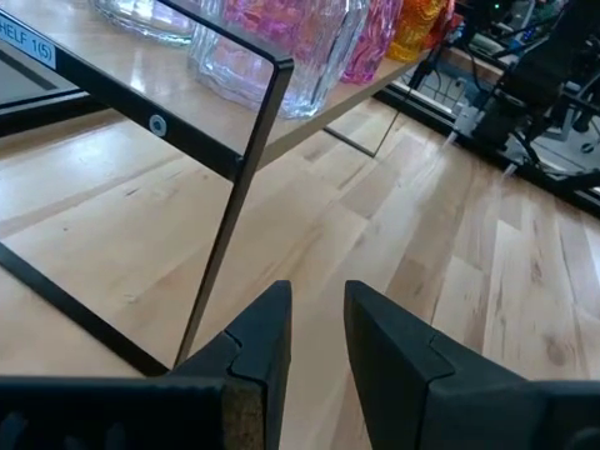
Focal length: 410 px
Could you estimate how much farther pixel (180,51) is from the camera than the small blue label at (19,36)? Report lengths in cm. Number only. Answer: 3
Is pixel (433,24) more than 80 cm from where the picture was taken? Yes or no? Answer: no
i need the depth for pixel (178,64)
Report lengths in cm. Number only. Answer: 17
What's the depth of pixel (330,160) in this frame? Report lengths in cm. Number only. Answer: 48
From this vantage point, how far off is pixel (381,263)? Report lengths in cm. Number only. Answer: 37
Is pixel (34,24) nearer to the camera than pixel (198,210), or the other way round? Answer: pixel (34,24)
